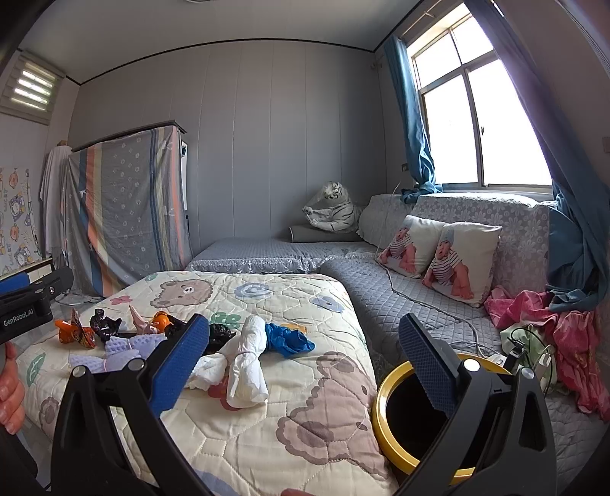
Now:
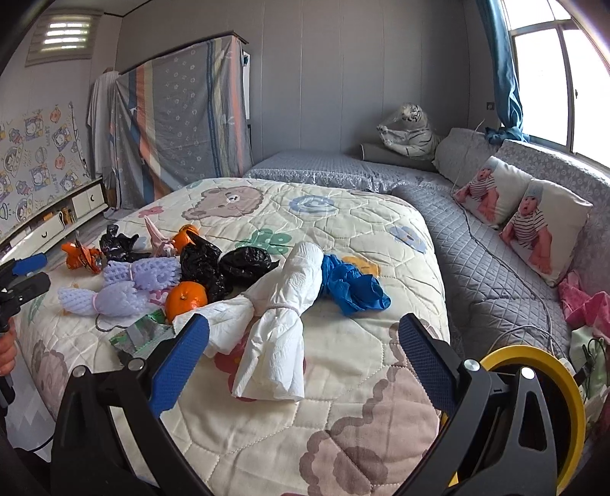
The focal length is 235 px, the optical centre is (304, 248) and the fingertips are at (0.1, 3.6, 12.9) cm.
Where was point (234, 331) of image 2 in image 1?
[218, 372]
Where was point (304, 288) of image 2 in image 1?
[257, 341]
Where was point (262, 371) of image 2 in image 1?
[242, 382]
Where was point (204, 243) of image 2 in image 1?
[182, 323]
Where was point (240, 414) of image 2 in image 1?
[232, 417]
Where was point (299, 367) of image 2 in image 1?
[261, 379]
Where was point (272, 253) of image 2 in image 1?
[230, 328]
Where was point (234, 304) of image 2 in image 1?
[214, 357]
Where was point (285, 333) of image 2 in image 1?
[251, 363]
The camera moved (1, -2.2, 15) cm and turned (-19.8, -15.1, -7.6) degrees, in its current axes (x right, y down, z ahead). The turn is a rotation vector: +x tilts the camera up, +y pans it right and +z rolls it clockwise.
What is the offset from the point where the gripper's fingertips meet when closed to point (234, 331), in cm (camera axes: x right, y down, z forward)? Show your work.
Match in image 1: (218, 372)
Lens distortion: too large to triangulate
Estimated depth ≈ 19.6 cm
Right of the camera ≈ -6.4 cm
Down from the camera ≈ 7.5 cm
Offset = (right, down, depth) - fingertips = (-6.4, 7.5, 19.6) - (0.1, 3.6, 12.9) = (-6.5, 3.9, 6.7) cm
Between the fingers? no
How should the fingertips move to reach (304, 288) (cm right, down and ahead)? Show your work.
Match in image 1: (257, 341)
Lens distortion: too large to triangulate
Estimated depth ≈ 21.6 cm
Right of the camera = (x - centre x) × depth / focal length = (304 - 304) × 21.6 / 235 = 0.0 cm
Down from the camera = (y - centre y) × depth / focal length = (288 - 248) × 21.6 / 235 = 3.7 cm
Offset = (right, down, depth) - fingertips = (0.0, 3.7, 21.6) - (0.1, 3.6, 12.9) = (-0.1, 0.1, 8.7) cm
Between the fingers? no
